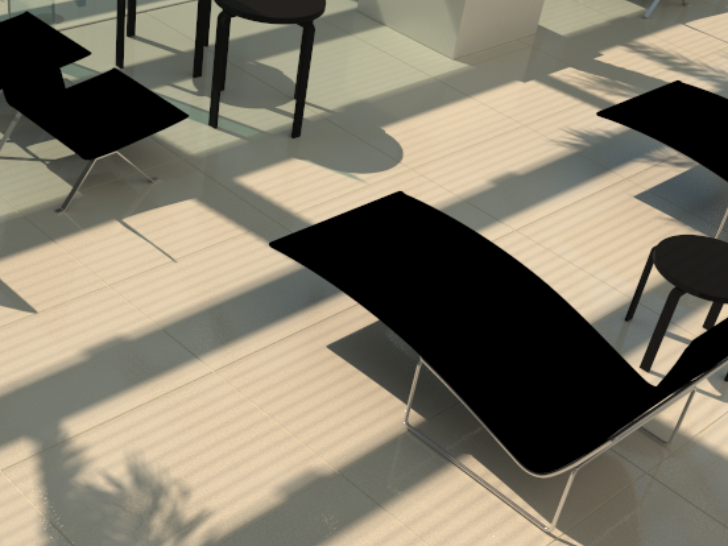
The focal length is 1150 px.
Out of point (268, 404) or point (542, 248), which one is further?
point (542, 248)

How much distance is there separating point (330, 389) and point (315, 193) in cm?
179

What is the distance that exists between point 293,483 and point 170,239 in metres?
1.90

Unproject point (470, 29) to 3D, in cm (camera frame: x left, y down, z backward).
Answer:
(-75, -174, -864)

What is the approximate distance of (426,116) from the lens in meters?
7.82

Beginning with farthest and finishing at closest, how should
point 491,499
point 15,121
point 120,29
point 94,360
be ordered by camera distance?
point 120,29 → point 15,121 → point 94,360 → point 491,499

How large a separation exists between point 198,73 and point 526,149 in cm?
222

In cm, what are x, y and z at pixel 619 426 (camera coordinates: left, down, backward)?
(-94, 57, -430)

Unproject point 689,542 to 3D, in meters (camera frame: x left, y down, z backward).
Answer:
(-1.35, 1.13, -4.83)

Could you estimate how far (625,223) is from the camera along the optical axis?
7.03 metres

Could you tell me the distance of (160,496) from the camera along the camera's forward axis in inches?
179

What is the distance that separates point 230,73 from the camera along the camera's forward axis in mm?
7929

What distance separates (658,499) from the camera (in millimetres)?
5025

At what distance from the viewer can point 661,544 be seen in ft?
15.7

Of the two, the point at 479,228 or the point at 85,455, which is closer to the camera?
the point at 85,455

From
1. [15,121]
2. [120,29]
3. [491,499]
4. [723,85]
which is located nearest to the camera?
[491,499]

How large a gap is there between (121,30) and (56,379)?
328 cm

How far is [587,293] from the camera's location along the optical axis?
20.7 ft

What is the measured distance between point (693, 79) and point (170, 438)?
225 inches

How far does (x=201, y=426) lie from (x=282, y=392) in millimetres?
458

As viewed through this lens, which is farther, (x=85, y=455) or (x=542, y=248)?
(x=542, y=248)

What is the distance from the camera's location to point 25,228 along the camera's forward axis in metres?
5.99

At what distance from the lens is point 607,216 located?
706 centimetres
